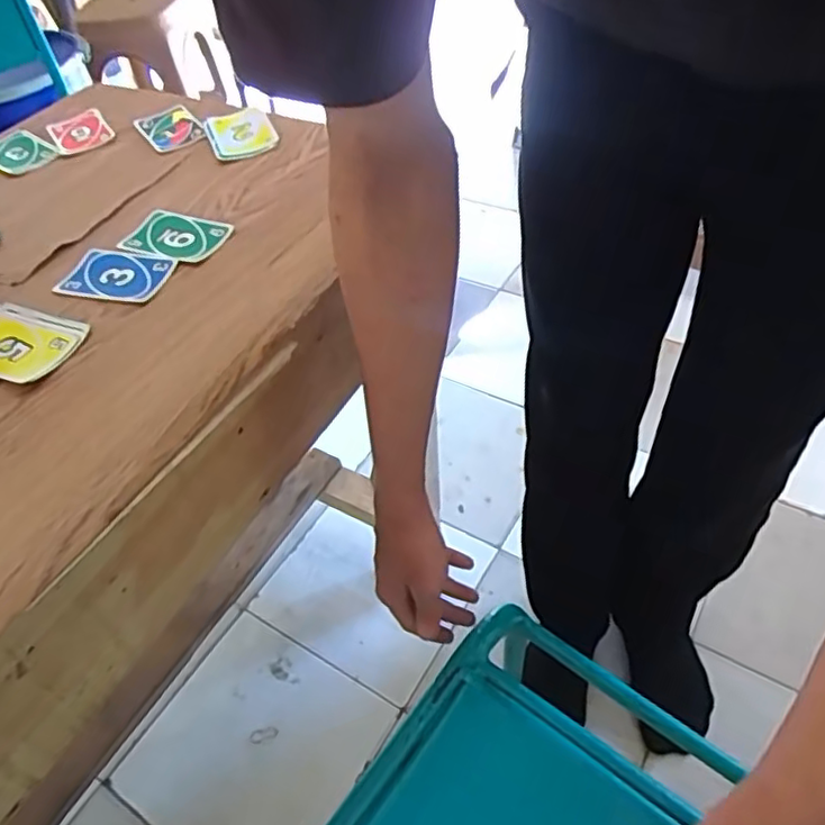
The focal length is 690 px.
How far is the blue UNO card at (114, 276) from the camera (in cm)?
53.6
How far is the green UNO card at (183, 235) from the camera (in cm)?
56.3
